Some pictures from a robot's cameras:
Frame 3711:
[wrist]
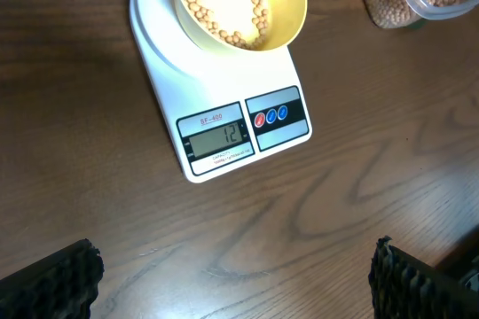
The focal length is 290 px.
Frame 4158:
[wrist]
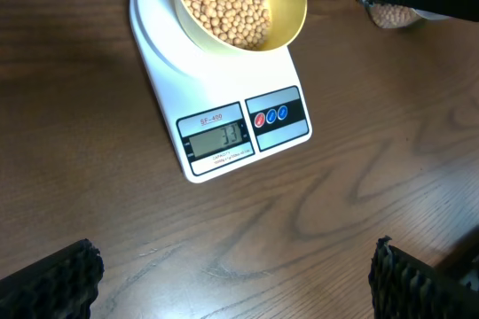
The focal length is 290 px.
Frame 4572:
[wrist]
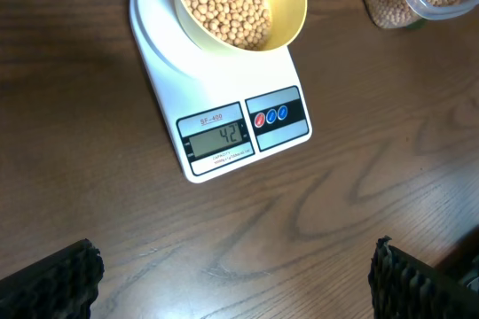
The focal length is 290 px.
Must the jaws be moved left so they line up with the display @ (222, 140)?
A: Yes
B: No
A
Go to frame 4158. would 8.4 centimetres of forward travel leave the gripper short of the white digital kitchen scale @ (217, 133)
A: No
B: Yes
B
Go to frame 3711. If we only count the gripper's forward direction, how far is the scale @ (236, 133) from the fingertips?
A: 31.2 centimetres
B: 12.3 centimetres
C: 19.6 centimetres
C
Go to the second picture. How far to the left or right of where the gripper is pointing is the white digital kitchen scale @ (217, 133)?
Left: 2.0 centimetres.
